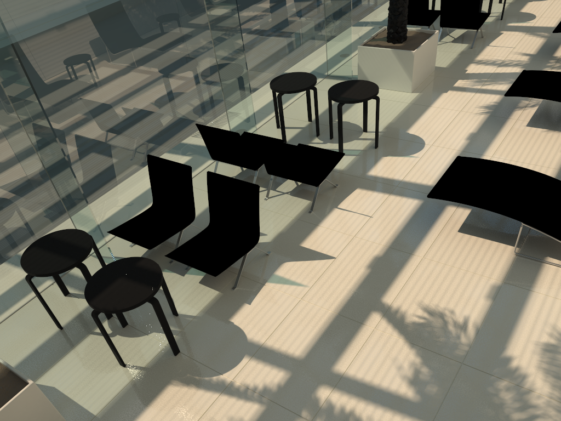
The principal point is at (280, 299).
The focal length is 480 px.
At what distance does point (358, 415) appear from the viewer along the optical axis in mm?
3855

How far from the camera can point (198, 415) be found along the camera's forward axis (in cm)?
403

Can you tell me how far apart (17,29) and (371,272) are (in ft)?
13.2

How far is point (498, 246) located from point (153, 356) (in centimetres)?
372

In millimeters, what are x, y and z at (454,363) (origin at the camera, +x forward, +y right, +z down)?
(4097, 1492, 551)

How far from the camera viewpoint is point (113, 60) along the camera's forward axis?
204 inches

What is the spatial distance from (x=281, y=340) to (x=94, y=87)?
337 centimetres

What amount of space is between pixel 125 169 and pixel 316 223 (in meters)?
2.41

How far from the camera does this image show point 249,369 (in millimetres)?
4304

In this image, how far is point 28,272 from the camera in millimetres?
4421

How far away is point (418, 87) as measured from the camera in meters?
8.03

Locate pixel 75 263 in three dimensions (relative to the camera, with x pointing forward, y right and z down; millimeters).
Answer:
(4446, -1905, -335)

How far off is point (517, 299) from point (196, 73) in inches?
187

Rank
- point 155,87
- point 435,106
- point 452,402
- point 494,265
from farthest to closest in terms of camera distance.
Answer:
point 435,106
point 155,87
point 494,265
point 452,402

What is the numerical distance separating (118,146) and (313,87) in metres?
2.89

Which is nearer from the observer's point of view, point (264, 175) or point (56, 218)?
point (56, 218)

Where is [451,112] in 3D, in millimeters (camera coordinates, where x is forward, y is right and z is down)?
(7293, 2614, -2859)

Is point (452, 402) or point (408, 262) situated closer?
point (452, 402)

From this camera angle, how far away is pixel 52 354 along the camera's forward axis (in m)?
4.71

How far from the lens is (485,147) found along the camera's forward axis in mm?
6475

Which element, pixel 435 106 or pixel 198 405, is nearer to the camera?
pixel 198 405

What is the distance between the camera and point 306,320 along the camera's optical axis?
4.64 metres

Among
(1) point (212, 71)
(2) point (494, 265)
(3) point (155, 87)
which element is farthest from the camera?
(1) point (212, 71)
